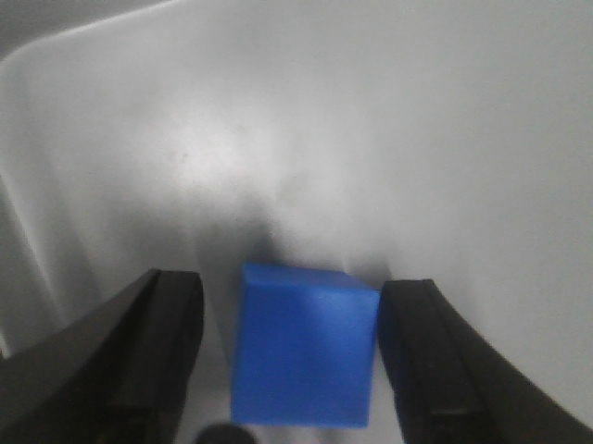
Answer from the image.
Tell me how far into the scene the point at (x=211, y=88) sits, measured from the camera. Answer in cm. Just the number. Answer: 15.0
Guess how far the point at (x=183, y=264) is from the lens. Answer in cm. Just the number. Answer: 14.9
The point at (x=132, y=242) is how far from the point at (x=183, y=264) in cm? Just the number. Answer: 1.8
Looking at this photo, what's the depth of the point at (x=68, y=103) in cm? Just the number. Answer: 14.5
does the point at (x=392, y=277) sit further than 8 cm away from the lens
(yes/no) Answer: Yes.
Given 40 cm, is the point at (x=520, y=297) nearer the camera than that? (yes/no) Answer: Yes.
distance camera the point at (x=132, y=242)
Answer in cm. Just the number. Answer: 14.8
